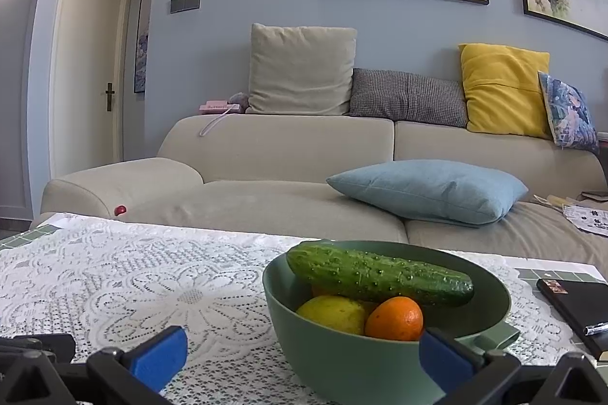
Looking at the picture, what's the actual width of the cucumber?
3.6 cm.
